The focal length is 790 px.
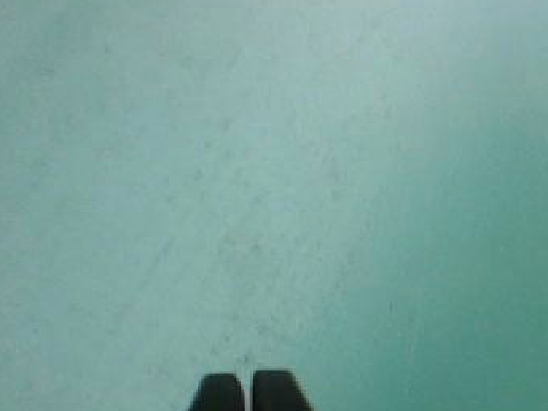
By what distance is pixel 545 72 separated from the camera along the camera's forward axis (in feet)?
1.721

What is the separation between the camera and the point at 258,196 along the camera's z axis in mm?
265

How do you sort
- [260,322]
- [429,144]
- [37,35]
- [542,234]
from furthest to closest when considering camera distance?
[542,234]
[429,144]
[260,322]
[37,35]

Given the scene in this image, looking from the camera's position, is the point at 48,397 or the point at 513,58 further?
the point at 513,58

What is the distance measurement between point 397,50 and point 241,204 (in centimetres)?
12.8

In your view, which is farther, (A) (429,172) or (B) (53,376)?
(A) (429,172)

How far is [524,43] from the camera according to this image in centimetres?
48.6

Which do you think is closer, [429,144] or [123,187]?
[123,187]

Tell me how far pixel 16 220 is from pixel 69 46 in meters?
0.046

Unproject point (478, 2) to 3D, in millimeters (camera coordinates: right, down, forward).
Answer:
(106, -106, 421)

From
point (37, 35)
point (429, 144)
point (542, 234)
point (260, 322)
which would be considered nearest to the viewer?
point (37, 35)

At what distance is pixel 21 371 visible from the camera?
0.186 metres

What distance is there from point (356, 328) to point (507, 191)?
189 millimetres

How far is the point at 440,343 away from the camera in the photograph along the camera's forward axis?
15.78 inches

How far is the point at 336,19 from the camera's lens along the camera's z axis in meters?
0.302

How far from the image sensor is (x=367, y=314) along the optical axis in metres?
0.334

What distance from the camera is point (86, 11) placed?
200 millimetres

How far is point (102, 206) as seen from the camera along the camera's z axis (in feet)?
0.677

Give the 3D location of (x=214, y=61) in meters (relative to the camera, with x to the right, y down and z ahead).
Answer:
(-0.018, -0.044, 0.243)

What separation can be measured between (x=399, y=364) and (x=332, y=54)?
147mm

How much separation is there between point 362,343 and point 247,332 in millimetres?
84

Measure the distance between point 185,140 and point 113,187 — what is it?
0.105ft

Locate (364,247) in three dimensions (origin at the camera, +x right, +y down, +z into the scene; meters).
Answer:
(0.037, 0.018, 0.329)
